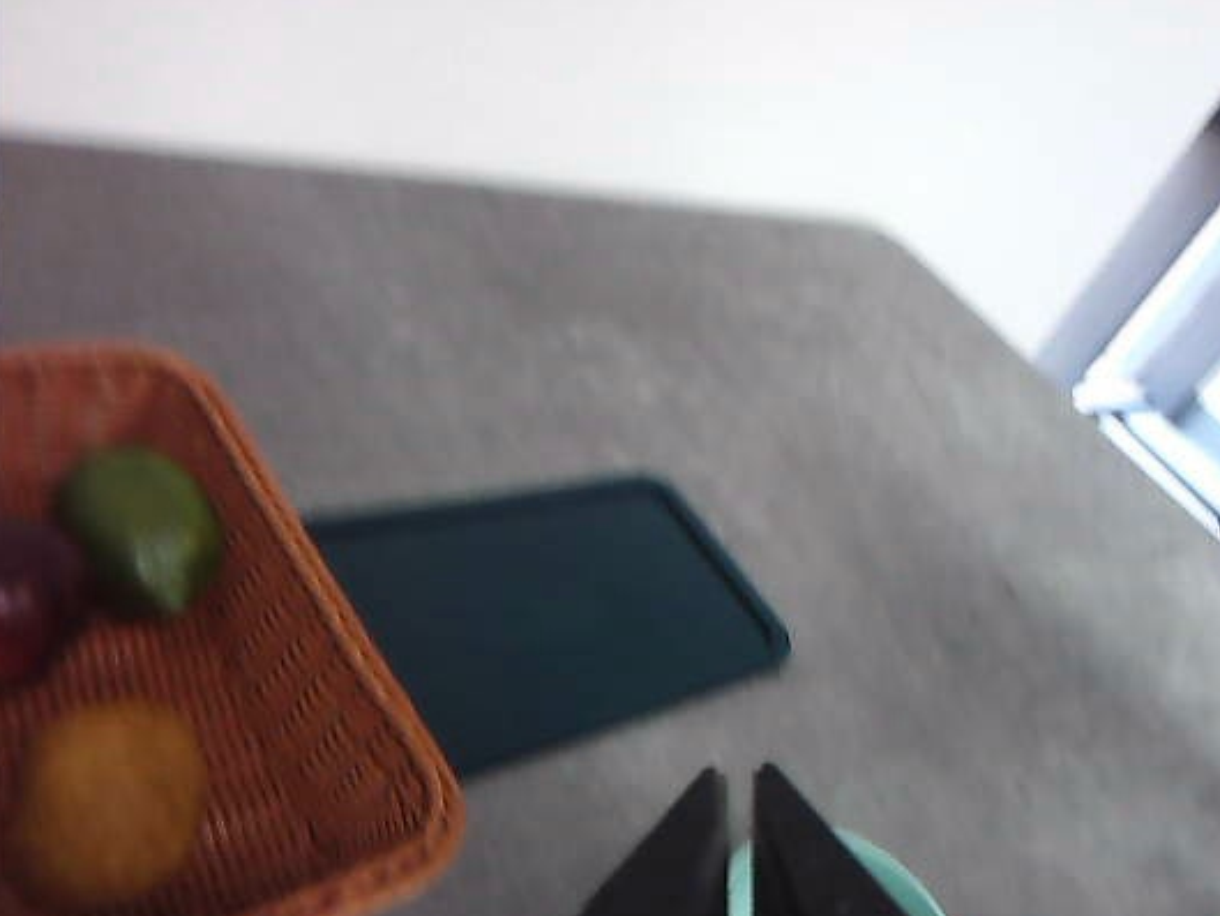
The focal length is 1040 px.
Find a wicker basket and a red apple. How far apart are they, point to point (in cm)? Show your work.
Wicker basket: pixel (337, 804), depth ≈ 40.1 cm
Red apple: pixel (35, 566), depth ≈ 37.1 cm
Difference across the image ≈ 13.2 cm
Depth difference = 40.1 - 37.1 = 3.0 cm
Straight-line distance = √(difference across the image² + depth difference²) = √(13.2² + 3.0²) = 13.5 cm
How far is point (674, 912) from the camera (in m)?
0.09
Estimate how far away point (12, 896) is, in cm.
34.8
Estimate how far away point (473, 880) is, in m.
0.43
